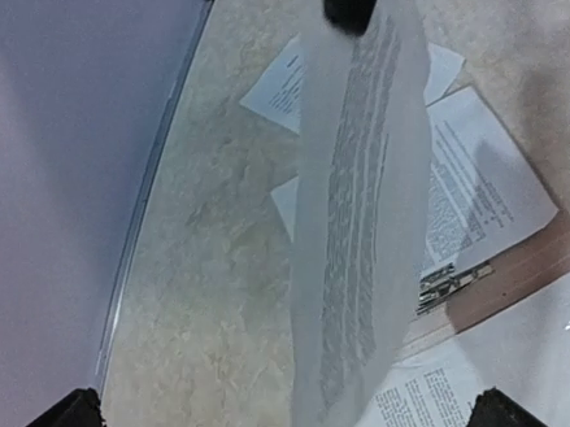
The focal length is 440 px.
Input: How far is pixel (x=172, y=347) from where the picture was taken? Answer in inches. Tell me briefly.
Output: 23.3 inches or so.
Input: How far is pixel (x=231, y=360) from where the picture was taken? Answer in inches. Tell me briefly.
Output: 21.3 inches or so.
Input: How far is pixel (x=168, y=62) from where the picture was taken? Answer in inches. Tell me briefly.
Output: 32.2 inches or so.
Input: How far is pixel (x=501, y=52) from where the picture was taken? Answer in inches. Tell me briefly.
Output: 20.3 inches or so.
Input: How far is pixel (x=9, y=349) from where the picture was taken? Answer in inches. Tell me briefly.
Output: 20.7 inches or so.
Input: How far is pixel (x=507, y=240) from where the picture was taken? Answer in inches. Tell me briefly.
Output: 17.0 inches or so.
